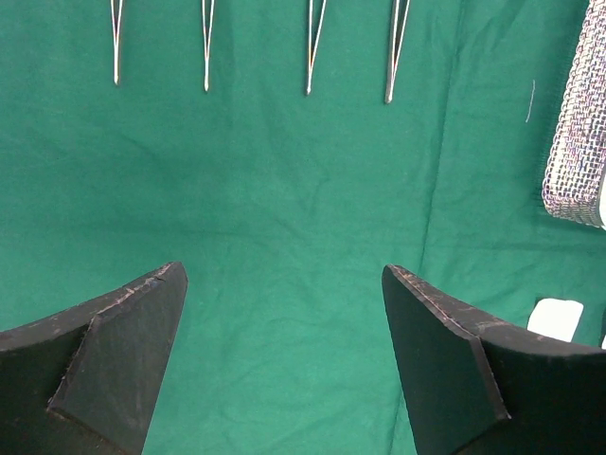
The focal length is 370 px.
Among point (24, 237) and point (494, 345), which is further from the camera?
point (24, 237)

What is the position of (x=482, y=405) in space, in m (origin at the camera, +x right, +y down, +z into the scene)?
(0.035, 0.033, 0.070)

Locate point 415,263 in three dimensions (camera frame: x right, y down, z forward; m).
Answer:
(0.110, 0.029, 0.344)

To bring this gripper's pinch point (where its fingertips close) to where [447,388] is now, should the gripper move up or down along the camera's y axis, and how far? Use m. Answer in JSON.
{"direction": "down", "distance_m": 0.020}

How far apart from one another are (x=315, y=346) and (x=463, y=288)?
0.503 ft

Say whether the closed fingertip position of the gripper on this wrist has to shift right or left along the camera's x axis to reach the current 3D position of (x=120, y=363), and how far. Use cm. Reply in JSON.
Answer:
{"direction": "left", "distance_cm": 4.1}

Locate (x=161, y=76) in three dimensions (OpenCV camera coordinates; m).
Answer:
(-0.101, -0.116, 0.278)

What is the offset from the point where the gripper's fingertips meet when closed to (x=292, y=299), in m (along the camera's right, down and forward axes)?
(0.002, 0.043, 0.181)

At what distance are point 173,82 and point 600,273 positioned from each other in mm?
451

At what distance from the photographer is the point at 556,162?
0.328m

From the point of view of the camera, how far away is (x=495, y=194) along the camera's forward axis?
1.129ft

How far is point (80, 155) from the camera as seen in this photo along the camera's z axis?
11.00 inches

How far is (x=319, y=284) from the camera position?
13.08 inches

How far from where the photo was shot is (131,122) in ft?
0.922

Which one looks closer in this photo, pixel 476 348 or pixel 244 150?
pixel 476 348

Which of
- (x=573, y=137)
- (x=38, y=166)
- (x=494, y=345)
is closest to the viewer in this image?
(x=494, y=345)

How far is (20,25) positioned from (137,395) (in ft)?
0.930

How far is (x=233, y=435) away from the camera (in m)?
0.348

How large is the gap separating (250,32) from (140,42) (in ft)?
0.267

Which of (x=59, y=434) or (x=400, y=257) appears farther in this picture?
(x=400, y=257)

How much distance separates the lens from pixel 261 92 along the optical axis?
292 mm

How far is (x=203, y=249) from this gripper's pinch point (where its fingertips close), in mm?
175

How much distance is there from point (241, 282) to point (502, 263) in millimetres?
251

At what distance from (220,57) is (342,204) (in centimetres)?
15.2

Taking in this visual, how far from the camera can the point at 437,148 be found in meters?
0.326

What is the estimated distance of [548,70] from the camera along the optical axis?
32.9cm

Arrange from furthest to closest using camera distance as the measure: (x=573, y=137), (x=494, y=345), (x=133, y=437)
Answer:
(x=573, y=137) > (x=133, y=437) > (x=494, y=345)
